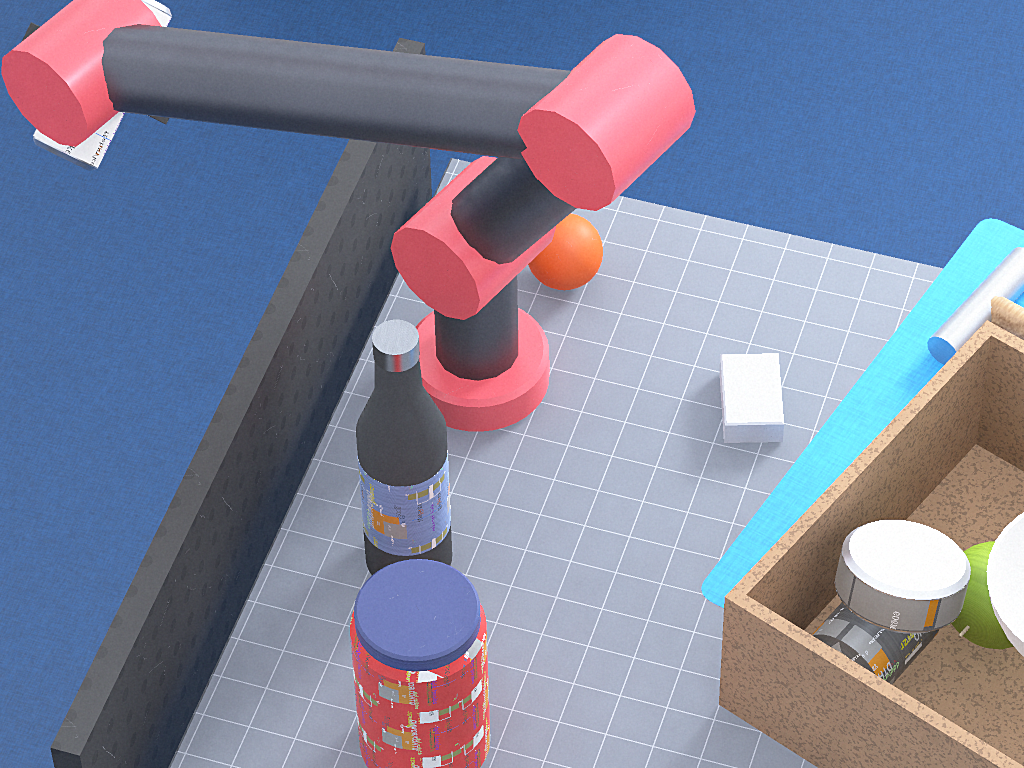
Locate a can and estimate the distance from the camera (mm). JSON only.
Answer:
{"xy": [902, 576], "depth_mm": 2228}

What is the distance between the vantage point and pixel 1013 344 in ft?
7.694

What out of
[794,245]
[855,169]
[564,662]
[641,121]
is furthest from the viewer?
[855,169]

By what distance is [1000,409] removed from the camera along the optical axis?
2.396 m

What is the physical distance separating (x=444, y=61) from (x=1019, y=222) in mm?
1650

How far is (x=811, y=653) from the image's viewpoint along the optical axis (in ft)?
7.167

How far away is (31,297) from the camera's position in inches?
145.79

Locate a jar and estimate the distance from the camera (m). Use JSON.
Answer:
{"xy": [420, 668], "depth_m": 2.152}

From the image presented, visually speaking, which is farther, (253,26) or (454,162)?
(253,26)

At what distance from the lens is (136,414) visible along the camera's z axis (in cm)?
359.5

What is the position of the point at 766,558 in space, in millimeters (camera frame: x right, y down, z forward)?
(164, 113, 2230)

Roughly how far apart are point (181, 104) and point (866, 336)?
55.3 centimetres

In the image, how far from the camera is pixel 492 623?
7.706 ft

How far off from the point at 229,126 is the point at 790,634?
1801 millimetres

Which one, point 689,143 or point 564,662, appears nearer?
point 564,662

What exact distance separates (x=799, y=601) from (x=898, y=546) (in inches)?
3.35

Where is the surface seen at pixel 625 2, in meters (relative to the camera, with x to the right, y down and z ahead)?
(0.131, -0.440, 3.985)

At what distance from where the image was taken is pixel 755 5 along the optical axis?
3.978m

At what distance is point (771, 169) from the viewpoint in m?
3.809
